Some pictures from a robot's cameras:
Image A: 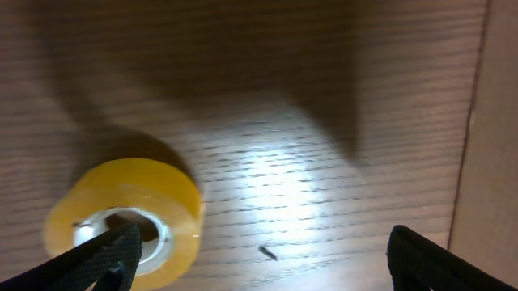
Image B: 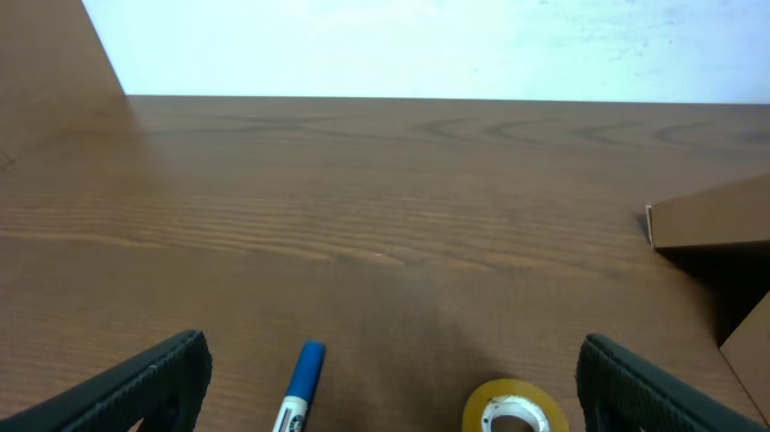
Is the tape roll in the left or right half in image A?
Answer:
left
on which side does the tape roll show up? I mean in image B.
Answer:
right
